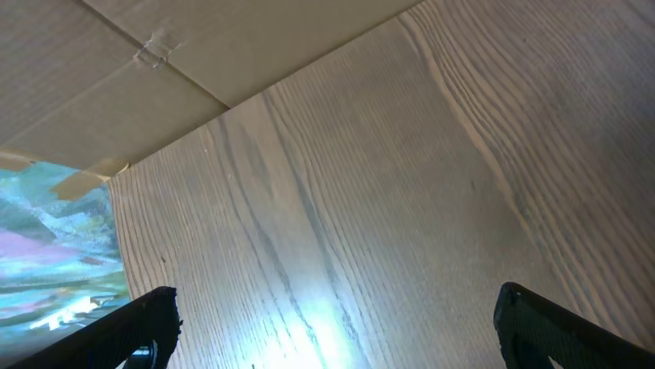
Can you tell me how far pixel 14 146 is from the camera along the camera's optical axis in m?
0.346

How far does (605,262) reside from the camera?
292 mm

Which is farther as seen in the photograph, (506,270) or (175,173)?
(175,173)

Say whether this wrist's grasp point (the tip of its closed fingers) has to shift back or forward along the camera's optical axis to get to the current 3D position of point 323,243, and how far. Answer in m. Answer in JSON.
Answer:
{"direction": "forward", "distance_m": 0.266}

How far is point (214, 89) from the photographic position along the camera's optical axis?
1.286 feet

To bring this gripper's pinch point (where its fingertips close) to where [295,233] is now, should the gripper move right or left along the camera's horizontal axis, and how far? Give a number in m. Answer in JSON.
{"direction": "left", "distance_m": 0.038}

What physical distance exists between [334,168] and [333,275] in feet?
0.383

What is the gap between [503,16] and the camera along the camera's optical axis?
0.366m

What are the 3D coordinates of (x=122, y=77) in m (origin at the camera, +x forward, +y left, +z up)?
(0.326, 0.206, 0.107)

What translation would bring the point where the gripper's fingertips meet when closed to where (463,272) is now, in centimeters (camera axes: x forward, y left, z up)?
(22.5, -13.0, -5.0)

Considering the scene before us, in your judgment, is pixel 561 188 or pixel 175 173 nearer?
pixel 561 188

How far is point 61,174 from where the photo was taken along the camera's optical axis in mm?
410

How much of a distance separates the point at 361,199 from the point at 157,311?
0.945ft

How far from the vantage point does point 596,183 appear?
0.308 metres

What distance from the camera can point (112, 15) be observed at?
0.270m

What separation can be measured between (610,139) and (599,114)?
0.027m

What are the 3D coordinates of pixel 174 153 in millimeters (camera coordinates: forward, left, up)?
(440, 206, 43)

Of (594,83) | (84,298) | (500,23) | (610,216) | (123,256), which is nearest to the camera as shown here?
(610,216)

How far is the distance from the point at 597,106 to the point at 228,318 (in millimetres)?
440

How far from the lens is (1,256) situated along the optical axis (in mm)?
436

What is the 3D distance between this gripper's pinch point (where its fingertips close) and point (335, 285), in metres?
0.263

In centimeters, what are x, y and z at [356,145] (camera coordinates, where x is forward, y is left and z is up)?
(37.7, -3.0, 4.5)

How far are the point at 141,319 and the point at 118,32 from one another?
29.8 cm

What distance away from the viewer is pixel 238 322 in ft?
1.201

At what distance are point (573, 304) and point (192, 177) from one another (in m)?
0.429

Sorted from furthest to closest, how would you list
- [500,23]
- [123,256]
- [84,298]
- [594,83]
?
1. [84,298]
2. [123,256]
3. [500,23]
4. [594,83]

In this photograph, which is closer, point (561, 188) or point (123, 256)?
point (561, 188)
